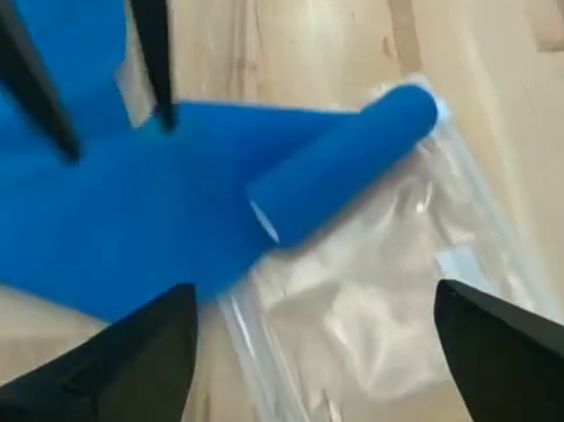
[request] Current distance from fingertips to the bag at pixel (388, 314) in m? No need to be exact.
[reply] 0.11 m.
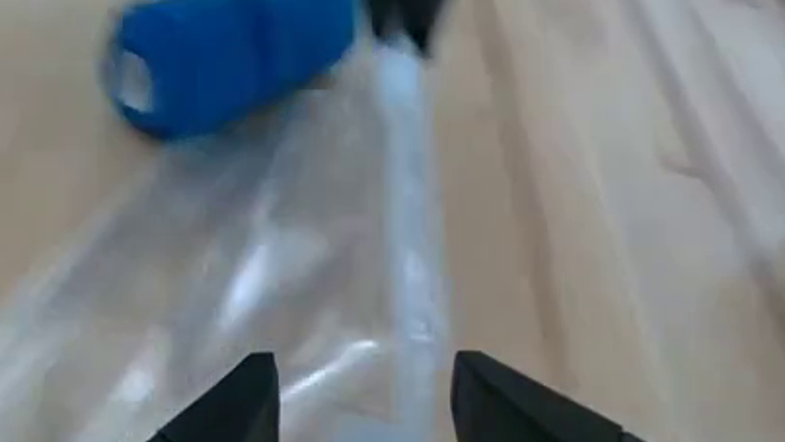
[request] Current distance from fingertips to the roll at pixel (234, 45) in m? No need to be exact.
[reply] 0.14 m.
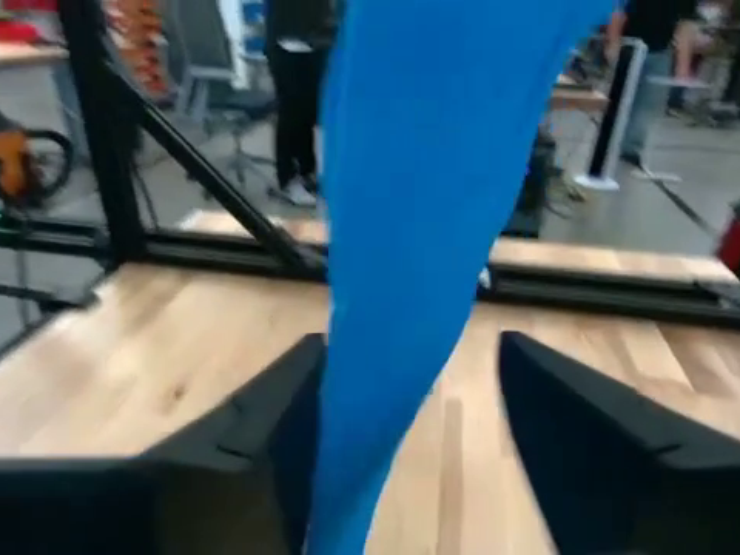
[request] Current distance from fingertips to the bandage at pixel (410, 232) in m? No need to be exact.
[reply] 0.04 m.
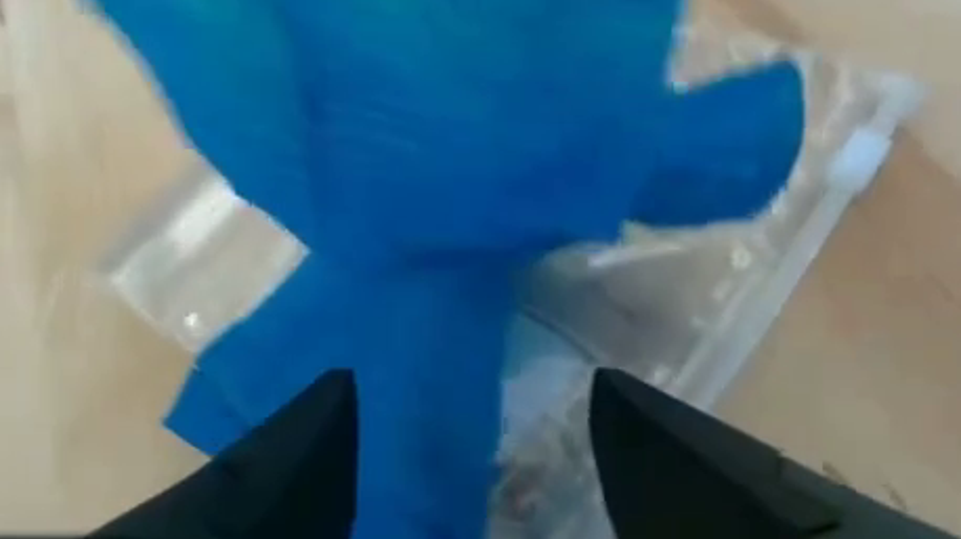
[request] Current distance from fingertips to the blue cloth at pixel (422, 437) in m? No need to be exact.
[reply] 0.04 m.
